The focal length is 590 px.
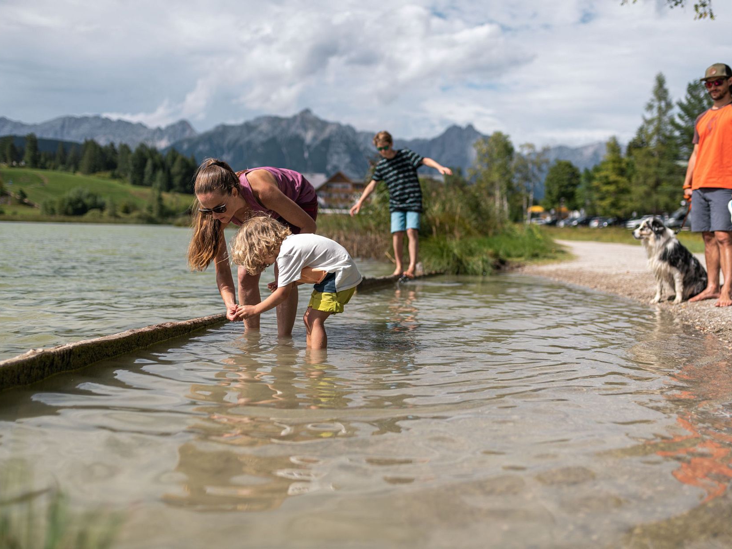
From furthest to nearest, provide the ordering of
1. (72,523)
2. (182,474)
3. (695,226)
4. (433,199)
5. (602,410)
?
(433,199) > (695,226) > (602,410) > (182,474) > (72,523)

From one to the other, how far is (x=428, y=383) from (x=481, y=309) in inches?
146

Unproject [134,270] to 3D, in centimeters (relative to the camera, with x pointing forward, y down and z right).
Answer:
(1288, -9, -507)

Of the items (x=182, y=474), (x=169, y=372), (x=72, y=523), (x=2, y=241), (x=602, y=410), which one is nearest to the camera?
(x=72, y=523)

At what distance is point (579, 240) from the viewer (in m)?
35.2

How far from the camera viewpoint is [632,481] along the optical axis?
2.19 meters

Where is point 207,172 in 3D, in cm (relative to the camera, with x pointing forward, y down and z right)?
(441, -77, -119)

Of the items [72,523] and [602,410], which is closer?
[72,523]

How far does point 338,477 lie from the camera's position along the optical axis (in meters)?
2.21

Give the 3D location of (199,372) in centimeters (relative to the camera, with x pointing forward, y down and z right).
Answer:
(388, 65, -110)

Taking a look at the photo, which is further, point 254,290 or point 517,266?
point 517,266

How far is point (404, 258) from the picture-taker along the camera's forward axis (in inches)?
532

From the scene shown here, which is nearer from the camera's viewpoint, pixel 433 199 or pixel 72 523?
pixel 72 523

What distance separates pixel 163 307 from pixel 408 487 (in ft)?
19.6

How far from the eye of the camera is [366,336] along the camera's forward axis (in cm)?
543

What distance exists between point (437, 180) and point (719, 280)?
8.33m

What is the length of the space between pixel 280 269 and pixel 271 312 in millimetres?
2636

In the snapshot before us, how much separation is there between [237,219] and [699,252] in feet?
59.0

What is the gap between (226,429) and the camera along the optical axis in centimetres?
272

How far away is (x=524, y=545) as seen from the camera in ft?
5.76

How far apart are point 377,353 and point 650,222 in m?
5.01

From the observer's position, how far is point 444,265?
41.1 feet

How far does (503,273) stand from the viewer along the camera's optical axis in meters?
13.4
